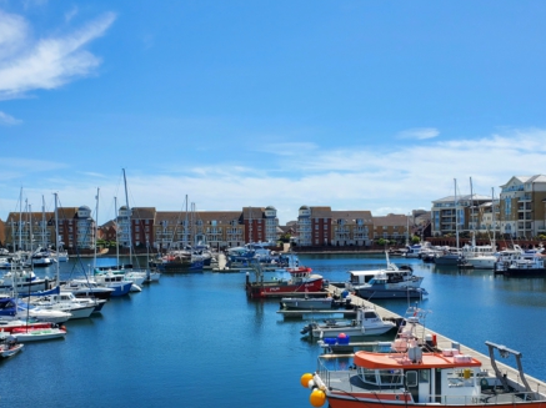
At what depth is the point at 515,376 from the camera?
891 inches

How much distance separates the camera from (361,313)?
36308mm

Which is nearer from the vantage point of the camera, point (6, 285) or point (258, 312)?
point (258, 312)

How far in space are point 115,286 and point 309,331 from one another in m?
29.4

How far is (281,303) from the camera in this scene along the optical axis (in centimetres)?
4888

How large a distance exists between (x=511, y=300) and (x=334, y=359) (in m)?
29.1

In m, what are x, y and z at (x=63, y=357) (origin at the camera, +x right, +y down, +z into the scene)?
(-11.09, 8.16, 32.66)

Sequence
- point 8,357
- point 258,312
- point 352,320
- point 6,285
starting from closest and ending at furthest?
point 8,357, point 352,320, point 258,312, point 6,285

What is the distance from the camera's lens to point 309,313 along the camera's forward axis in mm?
45056

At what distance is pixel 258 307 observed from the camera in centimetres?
5138

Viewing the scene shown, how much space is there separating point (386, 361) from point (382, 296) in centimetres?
3484

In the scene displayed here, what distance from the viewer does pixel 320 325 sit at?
38.0 meters

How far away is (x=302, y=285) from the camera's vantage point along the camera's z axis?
5509 centimetres

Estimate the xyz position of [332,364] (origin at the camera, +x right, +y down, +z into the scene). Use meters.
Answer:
(2.90, 7.79, 29.15)

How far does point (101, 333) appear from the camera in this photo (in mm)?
40196

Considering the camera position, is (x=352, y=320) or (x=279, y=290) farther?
(x=279, y=290)

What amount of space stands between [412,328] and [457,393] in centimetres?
297

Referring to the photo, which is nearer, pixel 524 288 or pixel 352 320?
pixel 352 320

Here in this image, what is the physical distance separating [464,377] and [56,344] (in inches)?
984

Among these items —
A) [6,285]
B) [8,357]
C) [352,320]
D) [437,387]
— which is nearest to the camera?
[437,387]

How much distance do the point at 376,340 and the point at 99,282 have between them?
3637cm

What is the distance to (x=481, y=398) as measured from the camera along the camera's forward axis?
19354mm

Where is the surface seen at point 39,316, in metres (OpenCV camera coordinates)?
(-15.69, 7.61, 41.74)
